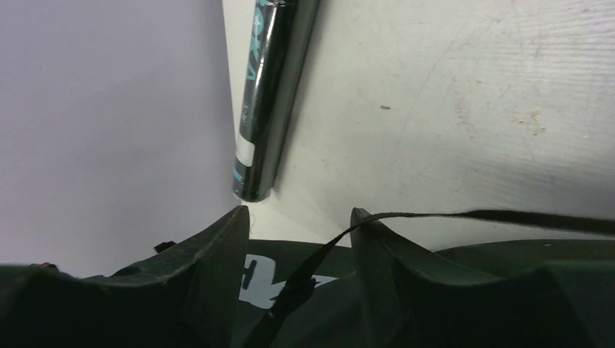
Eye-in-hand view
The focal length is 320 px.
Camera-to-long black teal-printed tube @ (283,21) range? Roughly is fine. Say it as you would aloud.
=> Thirty-two centimetres.
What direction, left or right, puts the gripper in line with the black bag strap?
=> Right.
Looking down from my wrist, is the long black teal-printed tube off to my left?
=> Yes.
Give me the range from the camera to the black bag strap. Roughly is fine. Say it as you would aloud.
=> Nineteen centimetres.
